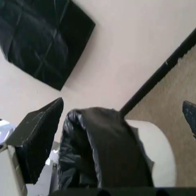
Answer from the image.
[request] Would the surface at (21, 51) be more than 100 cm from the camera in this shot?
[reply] No
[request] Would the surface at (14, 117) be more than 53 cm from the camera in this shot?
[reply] Yes
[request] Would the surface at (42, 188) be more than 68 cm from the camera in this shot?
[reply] Yes
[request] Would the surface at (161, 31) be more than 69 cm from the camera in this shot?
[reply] No
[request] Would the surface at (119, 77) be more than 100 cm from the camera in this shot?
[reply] No
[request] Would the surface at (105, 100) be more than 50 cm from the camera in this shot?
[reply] Yes
